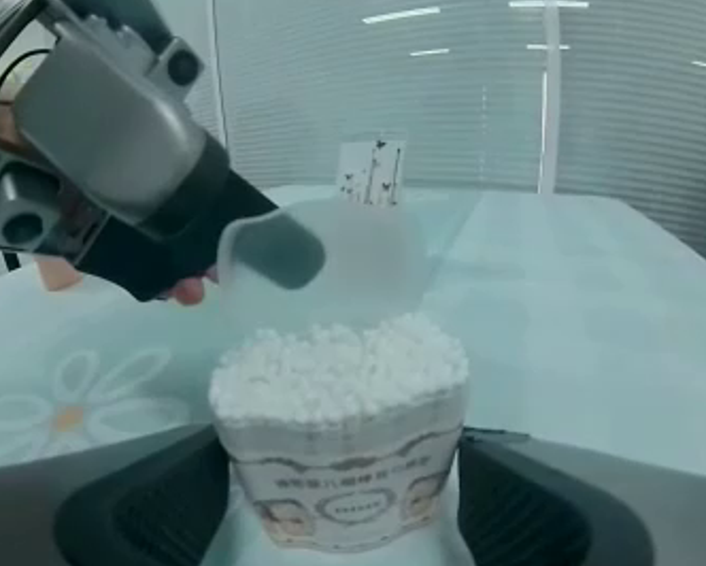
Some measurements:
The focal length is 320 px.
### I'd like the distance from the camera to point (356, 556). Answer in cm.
9.9 cm

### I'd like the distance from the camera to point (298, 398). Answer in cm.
7.5 cm

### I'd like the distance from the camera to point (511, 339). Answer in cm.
21.6 cm

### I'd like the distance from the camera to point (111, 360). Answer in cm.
20.5 cm

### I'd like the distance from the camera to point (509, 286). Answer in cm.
29.2 cm

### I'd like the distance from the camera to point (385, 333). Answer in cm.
8.7 cm

